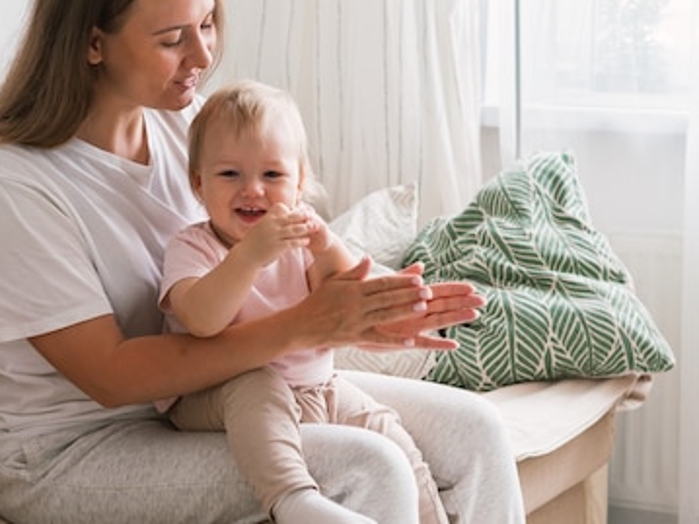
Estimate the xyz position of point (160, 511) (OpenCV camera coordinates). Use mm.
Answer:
(-233, 308, 1892)

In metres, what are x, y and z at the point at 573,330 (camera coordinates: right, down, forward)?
(0.38, 0.12, 2.65)

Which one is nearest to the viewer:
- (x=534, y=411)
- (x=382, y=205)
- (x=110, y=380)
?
(x=110, y=380)

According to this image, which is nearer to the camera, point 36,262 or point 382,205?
point 36,262

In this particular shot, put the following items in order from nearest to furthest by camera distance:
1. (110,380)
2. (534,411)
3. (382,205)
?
(110,380), (534,411), (382,205)

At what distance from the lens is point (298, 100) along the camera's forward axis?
11.2 feet

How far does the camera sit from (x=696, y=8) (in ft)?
9.78

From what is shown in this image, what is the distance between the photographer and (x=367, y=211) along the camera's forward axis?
2.99 metres

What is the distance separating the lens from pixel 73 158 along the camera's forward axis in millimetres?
2013

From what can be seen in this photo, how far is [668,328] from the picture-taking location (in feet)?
10.3

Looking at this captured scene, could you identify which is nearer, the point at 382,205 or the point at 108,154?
the point at 108,154

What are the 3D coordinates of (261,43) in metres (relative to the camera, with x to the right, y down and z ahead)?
(-0.20, -0.49, 3.41)

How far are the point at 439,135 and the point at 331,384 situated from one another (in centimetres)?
130

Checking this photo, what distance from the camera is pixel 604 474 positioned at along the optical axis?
2969mm

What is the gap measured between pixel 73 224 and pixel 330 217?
1391mm

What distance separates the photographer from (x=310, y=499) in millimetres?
1814

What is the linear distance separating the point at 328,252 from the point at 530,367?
2.52ft

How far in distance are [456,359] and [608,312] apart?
0.91ft

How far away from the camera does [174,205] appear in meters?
2.12

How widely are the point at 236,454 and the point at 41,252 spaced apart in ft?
1.15

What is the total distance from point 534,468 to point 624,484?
0.80 metres

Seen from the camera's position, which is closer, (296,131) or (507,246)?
(296,131)

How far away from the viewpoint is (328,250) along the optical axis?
6.54 feet
